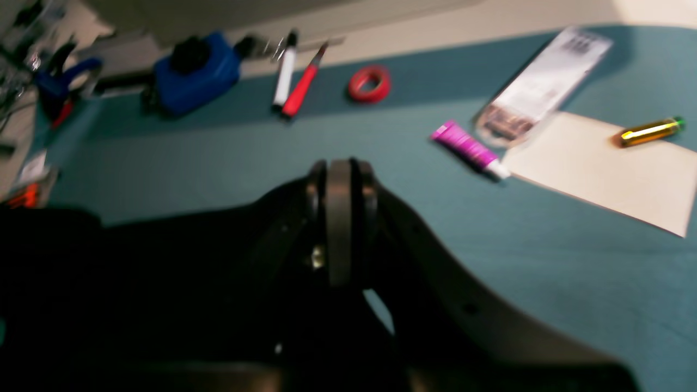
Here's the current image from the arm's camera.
In this photo, of pixel (682, 281) and pixel (500, 19), the one closer to the camera is pixel (682, 281).
In this image, the depth of pixel (289, 86) is roughly 407mm.
From the viewpoint of this photo, pixel (445, 212) is 286mm away.
The Euclidean distance from pixel (356, 20) to pixel (405, 57) measures 106mm.
